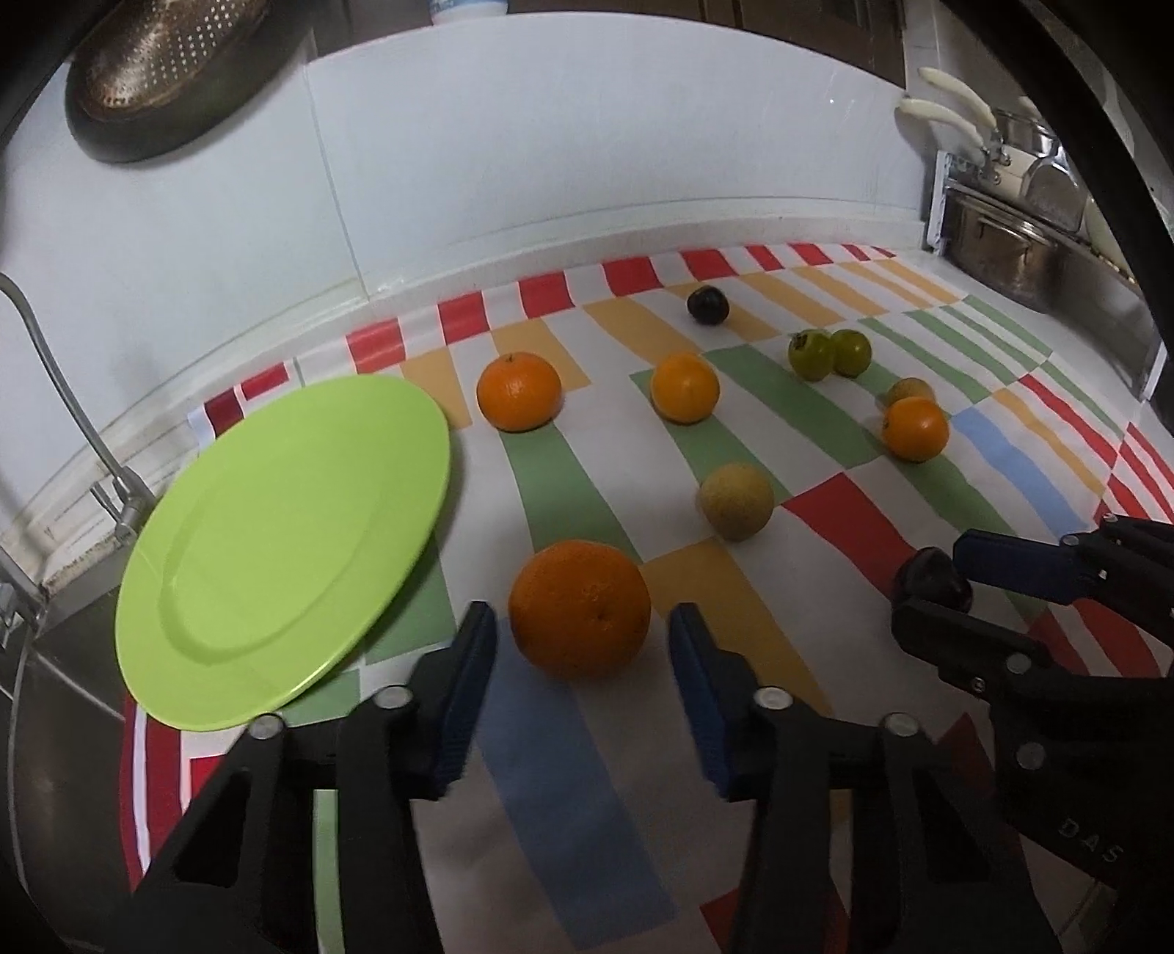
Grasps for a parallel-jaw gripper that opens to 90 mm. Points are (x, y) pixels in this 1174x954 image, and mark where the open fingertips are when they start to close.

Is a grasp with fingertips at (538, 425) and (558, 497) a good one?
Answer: No

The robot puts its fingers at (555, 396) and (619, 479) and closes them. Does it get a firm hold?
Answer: No

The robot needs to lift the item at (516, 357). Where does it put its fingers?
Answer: [[473, 407], [576, 409]]

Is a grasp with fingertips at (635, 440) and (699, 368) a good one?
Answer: Yes

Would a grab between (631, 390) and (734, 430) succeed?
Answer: Yes

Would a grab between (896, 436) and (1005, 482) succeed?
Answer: No

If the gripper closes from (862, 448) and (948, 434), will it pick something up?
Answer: Yes

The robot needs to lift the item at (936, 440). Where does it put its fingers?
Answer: [[854, 422], [963, 462]]

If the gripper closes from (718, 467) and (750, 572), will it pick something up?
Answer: Yes

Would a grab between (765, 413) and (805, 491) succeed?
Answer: No

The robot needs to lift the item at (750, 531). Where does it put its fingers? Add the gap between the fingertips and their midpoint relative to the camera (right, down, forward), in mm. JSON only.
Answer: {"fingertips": [[652, 481], [821, 547]], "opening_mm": 71, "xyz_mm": [57, 5, 161]}

